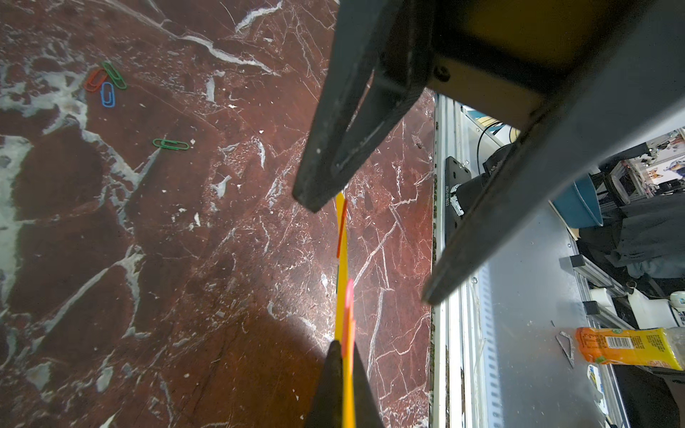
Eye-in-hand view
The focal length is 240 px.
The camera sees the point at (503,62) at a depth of 8.4 cm.
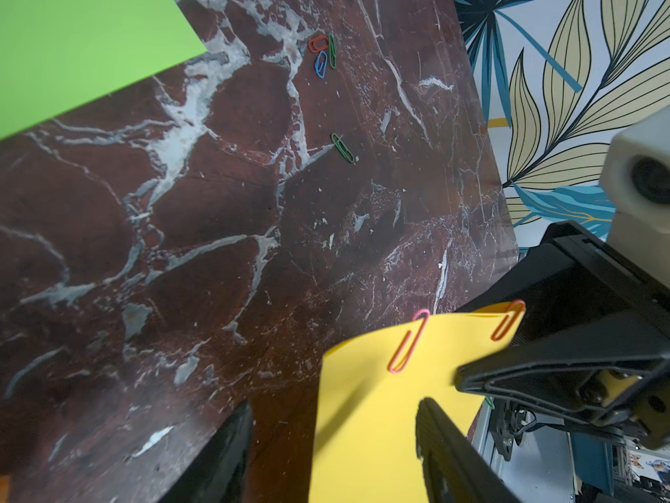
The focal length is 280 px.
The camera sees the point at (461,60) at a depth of 47.6 cm.
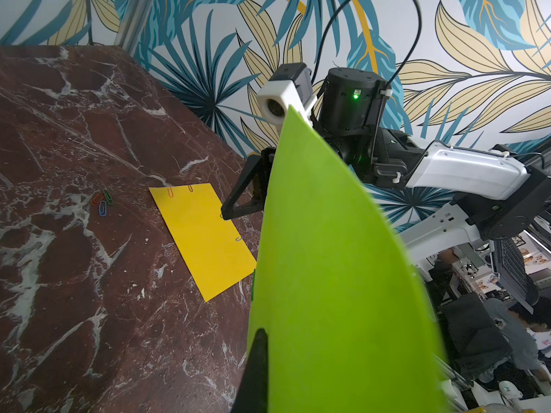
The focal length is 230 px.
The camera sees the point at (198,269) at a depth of 38.4 cm.
